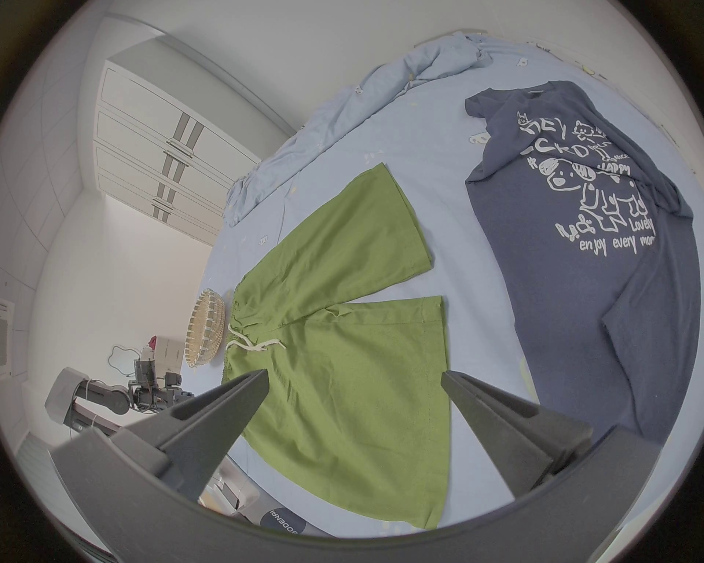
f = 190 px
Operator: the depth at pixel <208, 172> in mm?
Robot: around 1119mm
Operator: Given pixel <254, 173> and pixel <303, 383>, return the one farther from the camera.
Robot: pixel <254, 173>
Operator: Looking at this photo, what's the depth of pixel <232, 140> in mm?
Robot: around 930mm
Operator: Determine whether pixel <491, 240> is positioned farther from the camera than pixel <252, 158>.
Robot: no
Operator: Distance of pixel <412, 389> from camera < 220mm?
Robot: yes
